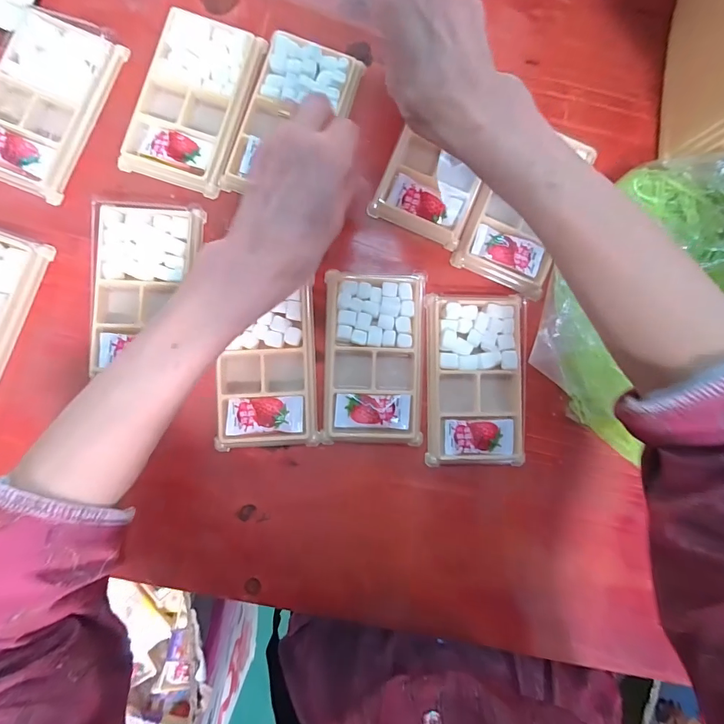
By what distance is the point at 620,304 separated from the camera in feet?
0.594

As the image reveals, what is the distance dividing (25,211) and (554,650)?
552 millimetres

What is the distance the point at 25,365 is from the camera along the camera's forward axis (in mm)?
305

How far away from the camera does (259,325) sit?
297 mm

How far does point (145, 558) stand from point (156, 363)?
184 mm

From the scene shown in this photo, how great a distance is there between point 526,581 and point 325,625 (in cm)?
20.0

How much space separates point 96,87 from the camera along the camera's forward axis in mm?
307

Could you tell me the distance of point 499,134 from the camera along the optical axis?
19.9cm

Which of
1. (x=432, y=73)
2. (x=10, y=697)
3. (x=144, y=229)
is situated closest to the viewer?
(x=10, y=697)

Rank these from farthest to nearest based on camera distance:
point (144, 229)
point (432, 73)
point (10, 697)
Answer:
point (144, 229)
point (432, 73)
point (10, 697)

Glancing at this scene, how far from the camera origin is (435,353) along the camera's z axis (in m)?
0.300

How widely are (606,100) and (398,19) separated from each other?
0.731 ft

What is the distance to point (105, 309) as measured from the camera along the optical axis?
0.300m

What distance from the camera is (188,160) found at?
29.8 centimetres

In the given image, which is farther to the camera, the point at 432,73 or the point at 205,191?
the point at 205,191

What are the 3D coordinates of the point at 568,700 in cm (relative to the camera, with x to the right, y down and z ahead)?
(17.3, 28.3, 31.4)

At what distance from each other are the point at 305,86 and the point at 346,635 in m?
0.478

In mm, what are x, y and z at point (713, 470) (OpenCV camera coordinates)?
(155, 48, 163)

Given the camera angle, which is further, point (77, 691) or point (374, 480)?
point (374, 480)

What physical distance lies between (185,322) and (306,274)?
2.83 inches

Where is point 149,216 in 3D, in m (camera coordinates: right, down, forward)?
(-0.163, -0.111, 0.297)

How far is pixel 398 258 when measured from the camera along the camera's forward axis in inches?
12.41

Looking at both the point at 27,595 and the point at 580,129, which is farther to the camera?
the point at 580,129
